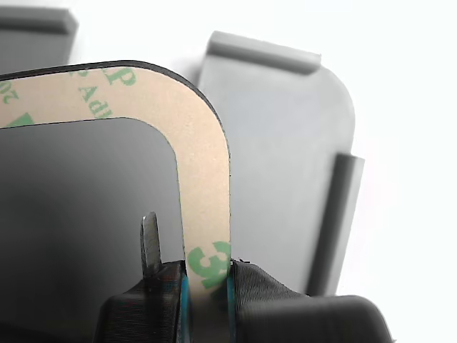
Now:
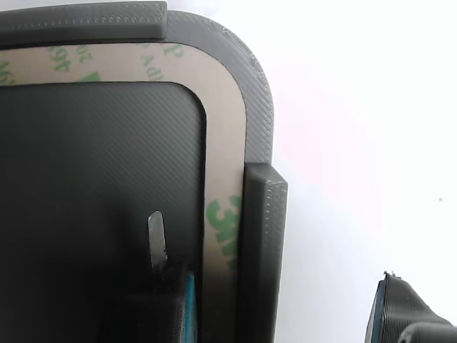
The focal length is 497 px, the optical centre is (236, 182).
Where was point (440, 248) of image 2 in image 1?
[435, 246]
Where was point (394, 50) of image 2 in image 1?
[414, 108]
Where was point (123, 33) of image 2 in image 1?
[287, 64]
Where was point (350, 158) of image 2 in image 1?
[381, 174]
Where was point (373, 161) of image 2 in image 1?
[395, 178]
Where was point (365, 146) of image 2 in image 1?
[391, 167]
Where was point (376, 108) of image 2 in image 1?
[400, 144]
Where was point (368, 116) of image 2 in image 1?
[394, 148]
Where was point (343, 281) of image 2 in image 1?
[369, 259]
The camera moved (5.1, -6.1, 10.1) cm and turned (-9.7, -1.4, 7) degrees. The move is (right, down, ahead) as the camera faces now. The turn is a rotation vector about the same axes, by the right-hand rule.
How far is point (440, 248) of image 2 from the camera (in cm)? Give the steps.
Same point in image 1: (435, 246)
Lens distortion: too large to triangulate
Estimated depth ≈ 22.6 cm
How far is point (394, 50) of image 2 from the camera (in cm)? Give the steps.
Same point in image 1: (414, 108)
Lens distortion: too large to triangulate
Estimated depth ≈ 20.0 cm
